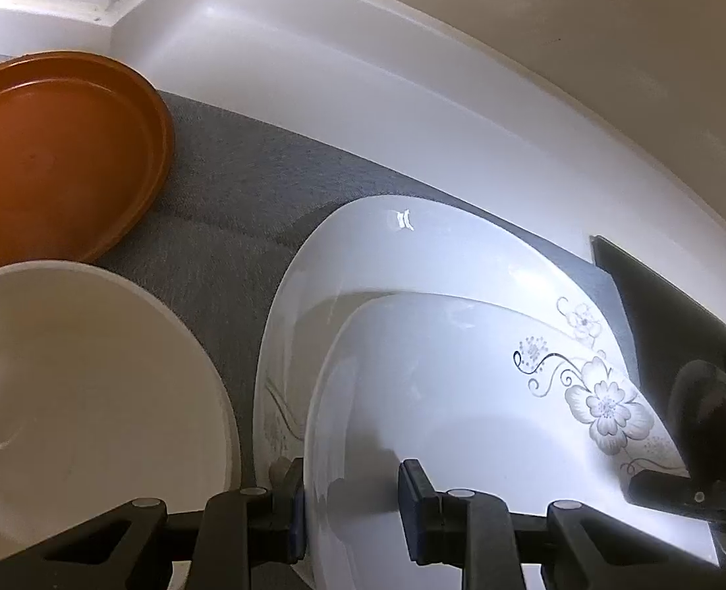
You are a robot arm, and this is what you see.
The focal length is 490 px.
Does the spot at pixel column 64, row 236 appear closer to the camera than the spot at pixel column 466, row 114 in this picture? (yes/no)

Yes

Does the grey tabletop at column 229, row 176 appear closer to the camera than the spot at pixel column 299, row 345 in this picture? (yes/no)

No

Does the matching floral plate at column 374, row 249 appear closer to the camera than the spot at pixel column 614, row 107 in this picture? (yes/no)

Yes

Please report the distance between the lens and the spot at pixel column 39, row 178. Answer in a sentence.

It's about 171mm away.

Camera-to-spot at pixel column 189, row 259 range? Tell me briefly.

183mm or so.

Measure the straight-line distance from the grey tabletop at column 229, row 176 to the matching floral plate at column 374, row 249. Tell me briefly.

Around 75mm, point to point.

